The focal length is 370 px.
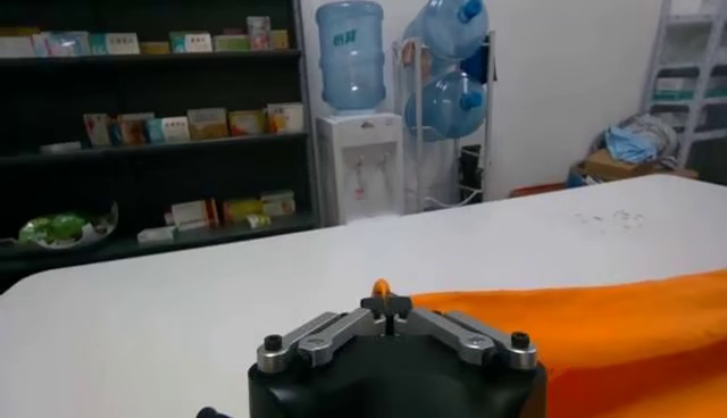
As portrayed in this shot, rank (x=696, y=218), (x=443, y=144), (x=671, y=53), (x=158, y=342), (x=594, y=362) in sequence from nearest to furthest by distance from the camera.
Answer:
(x=594, y=362), (x=158, y=342), (x=696, y=218), (x=443, y=144), (x=671, y=53)

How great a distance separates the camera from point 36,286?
0.49 metres

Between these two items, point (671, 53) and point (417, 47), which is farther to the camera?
point (671, 53)

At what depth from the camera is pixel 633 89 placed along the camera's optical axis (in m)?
2.28

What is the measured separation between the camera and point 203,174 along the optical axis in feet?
5.42

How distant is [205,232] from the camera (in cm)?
156.4

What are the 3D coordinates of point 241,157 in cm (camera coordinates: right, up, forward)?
(-56.4, 24.8, 167.6)

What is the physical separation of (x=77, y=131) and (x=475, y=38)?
64.07 inches

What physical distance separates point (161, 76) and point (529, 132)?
74.80 inches

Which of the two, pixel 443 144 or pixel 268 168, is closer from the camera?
pixel 268 168

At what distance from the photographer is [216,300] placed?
1.438 ft

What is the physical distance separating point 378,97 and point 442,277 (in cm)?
121.9

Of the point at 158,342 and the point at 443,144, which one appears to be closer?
the point at 158,342

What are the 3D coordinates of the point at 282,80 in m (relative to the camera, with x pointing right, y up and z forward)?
(-0.375, 0.587, 1.651)

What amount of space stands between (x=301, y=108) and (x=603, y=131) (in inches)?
75.92

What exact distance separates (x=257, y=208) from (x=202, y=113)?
0.46 m

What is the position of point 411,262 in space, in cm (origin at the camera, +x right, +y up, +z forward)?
(6.0, -6.7, 49.9)

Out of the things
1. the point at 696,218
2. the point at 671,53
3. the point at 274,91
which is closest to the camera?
the point at 696,218

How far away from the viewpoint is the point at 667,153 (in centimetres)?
212.9

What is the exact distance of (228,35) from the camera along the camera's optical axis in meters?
1.43

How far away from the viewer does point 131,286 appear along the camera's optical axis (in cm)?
47.8

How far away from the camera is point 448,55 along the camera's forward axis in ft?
4.87

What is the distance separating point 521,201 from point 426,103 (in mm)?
986
